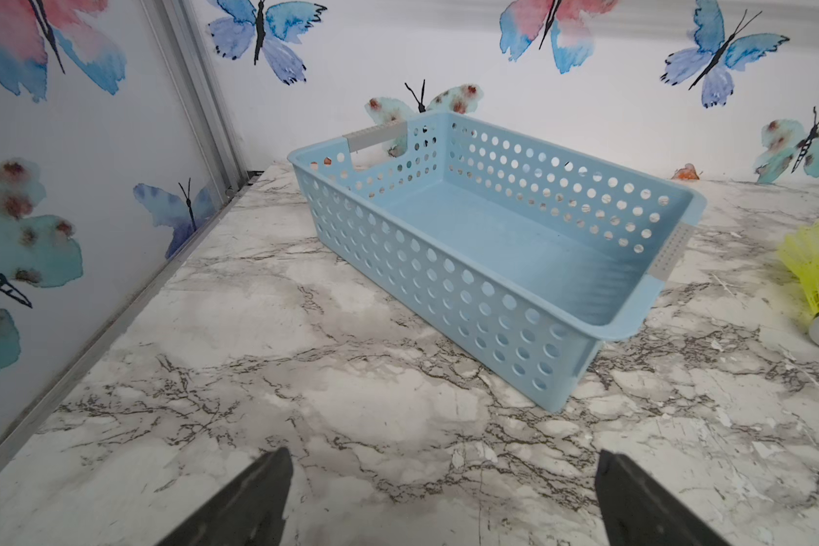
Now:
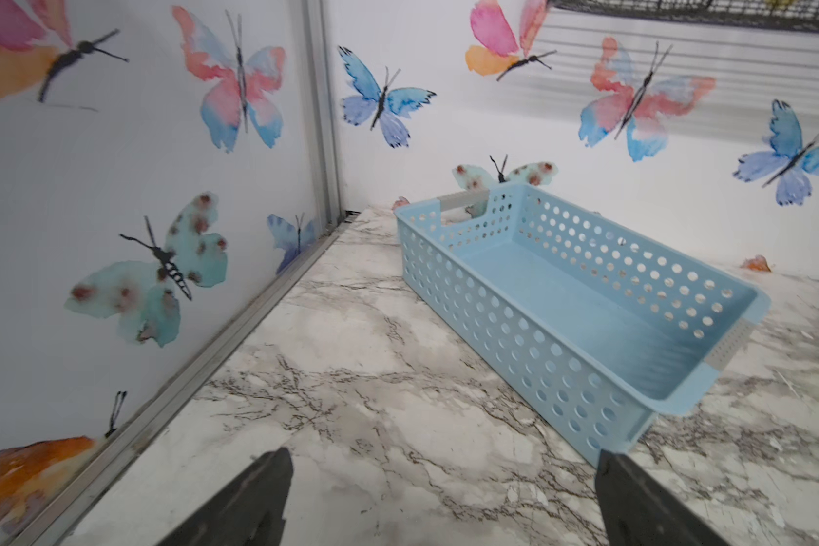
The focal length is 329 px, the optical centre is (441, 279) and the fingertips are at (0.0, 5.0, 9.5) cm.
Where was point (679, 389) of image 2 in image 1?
[623, 310]
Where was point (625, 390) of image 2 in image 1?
[565, 321]
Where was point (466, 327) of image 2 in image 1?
[393, 281]
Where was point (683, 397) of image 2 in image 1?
[627, 318]
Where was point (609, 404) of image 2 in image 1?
[550, 340]
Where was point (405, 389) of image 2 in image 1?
[326, 366]
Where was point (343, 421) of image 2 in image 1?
[249, 419]
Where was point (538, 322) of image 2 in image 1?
[465, 261]
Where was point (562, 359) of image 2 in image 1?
[496, 298]
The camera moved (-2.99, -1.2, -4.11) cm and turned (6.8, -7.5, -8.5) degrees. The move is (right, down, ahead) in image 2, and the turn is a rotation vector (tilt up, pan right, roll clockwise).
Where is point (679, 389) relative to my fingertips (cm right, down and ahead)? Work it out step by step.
In image 1: (623, 310)
Lens distortion: small
Without the rotation = (623, 310) rotated by (-6.8, 7.5, 8.5) degrees = (679, 388)
Parallax in y = 388 - 389 = -1 px, too small to triangulate
Depth by eye: about 19.0 cm
Right of the camera: about 13.8 cm
Down from the camera: about 6.0 cm
Offset = (right, down, depth) - fingertips = (13.8, 6.0, 19.0) - (0.0, 5.0, 9.5) = (13.8, 1.0, 9.5) cm
Would the fingertips close on that exact spot? no
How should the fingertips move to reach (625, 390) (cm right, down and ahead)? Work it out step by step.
In image 1: (565, 321)
Lens distortion: small
Without the rotation = (565, 321) rotated by (-6.8, 7.5, 8.5) degrees = (610, 388)
Parallax in x = 610 - 625 = -15 px
Pixels from centre = 610 - 441 = 169 px
Depth = (focal length * move right - pixels from centre * move ahead) / parallax = (329 * (-2.99) - 169 * (-4.11)) / (-15) = (-983.71 - (-694.59)) / (-15) = -289.12 / (-15) = 19.3 cm
Right of the camera: about 10.8 cm
Down from the camera: about 6.1 cm
Offset = (right, down, depth) - fingertips = (10.8, 6.1, 19.3) - (0.0, 5.0, 9.5) = (10.8, 1.1, 9.8) cm
Would the fingertips close on that exact spot? no
